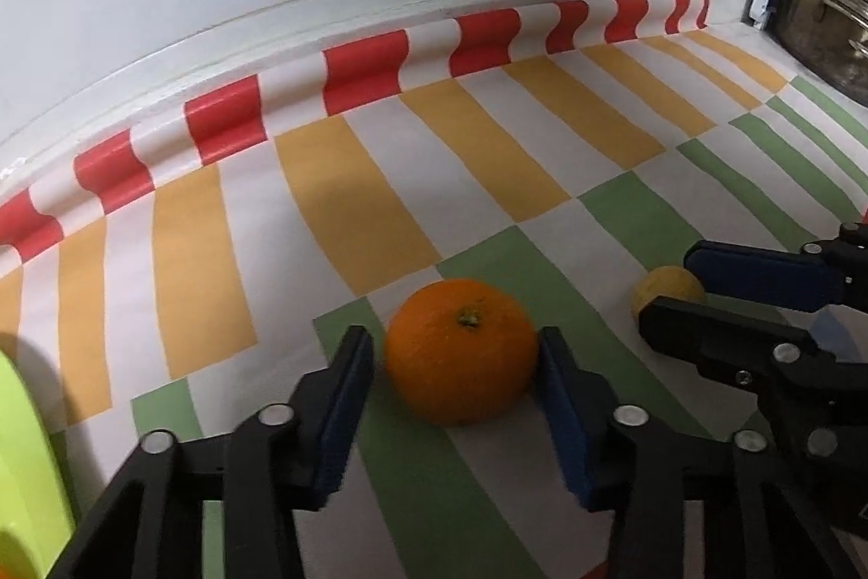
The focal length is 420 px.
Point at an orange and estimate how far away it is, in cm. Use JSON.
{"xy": [461, 350], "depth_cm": 9.8}
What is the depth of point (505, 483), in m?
0.10
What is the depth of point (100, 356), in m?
0.12
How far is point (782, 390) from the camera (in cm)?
6.8
